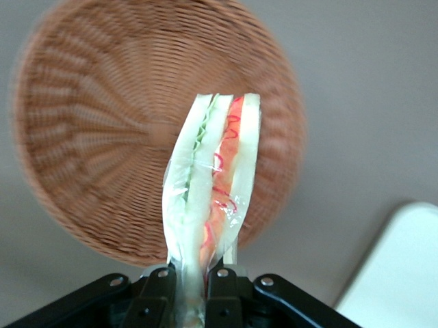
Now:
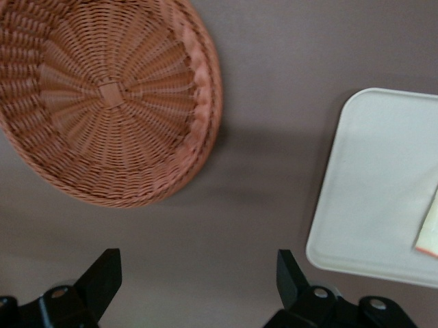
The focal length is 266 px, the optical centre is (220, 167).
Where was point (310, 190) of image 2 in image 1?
[336, 283]
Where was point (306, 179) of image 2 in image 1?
[336, 272]
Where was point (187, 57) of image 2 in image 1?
hidden
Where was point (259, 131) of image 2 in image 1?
[304, 213]
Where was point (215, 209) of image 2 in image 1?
hidden
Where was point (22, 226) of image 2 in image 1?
out of view
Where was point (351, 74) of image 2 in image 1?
[411, 183]
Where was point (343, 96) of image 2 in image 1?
[397, 202]
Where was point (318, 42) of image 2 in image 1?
[390, 145]
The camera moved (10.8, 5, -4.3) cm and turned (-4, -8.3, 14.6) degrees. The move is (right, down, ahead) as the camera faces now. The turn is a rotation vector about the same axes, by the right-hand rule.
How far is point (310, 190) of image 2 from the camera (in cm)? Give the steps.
In image 1: (336, 283)
Lens distortion: small
With the camera's turn undone = (336, 283) rotated by (4, 8.3, -14.6) degrees = (407, 231)
Shift in x = 407 - 310 = 97 px
Pixels from centre = 407 - 220 = 187 px
Depth = (focal length · move right - pixels from centre · move ahead) / shift = (266 · 10.8 - 187 · (-4.3)) / 97 = (2872.8 - (-804.1)) / 97 = 3676.9 / 97 = 37.9 cm
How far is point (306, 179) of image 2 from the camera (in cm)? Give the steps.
In image 1: (336, 272)
Lens distortion: small
With the camera's turn undone = (336, 272) rotated by (4, 8.3, -14.6) degrees = (404, 220)
Shift in x = 404 - 306 = 98 px
Pixels from centre = 404 - 220 = 184 px
Depth = (focal length · move right - pixels from centre · move ahead) / shift = (266 · 10.8 - 184 · (-4.3)) / 98 = (2872.8 - (-791.2)) / 98 = 3664 / 98 = 37.4 cm
